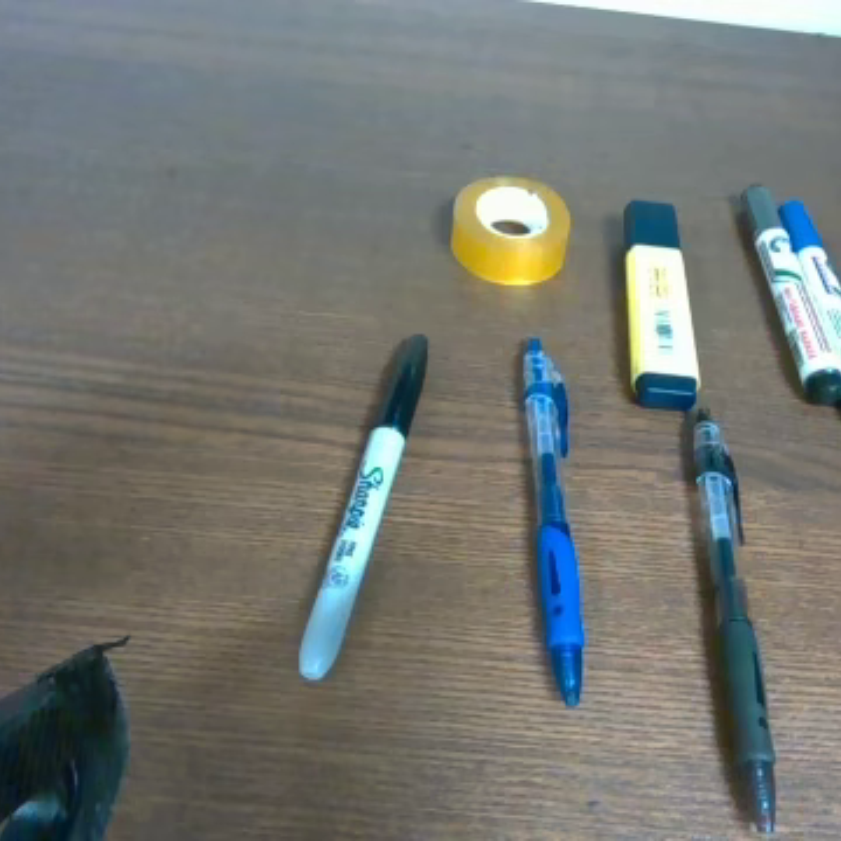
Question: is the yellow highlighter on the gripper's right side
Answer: yes

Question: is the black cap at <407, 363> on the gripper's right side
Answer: no

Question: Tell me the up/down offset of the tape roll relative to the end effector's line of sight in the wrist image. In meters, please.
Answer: 0.009 up

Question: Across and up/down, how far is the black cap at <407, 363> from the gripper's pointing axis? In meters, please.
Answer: 0.035 to the left / 0.029 down

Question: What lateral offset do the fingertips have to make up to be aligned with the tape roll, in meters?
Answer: 0.005 to the right

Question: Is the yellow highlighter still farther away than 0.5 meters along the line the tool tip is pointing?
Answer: no

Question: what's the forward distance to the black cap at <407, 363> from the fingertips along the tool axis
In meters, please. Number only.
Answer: 0.197

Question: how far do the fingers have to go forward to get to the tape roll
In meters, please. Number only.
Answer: 0.283

